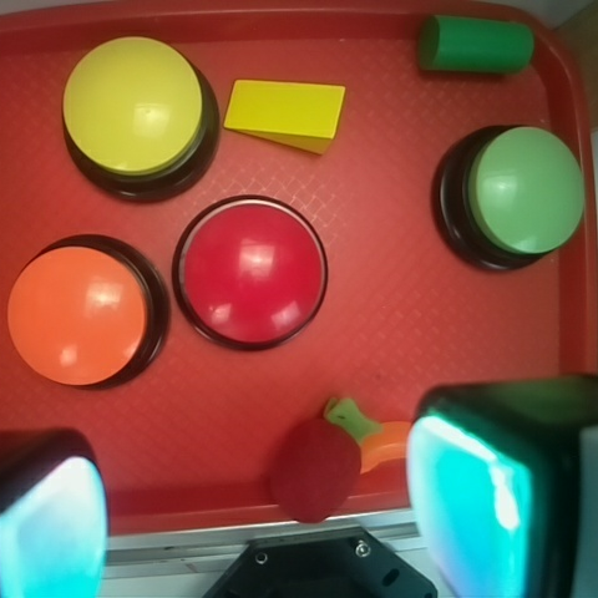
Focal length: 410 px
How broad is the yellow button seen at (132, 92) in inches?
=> Probably around 2.7 in.
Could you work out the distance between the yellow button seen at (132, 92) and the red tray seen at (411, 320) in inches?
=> That's roughly 7.9 in.
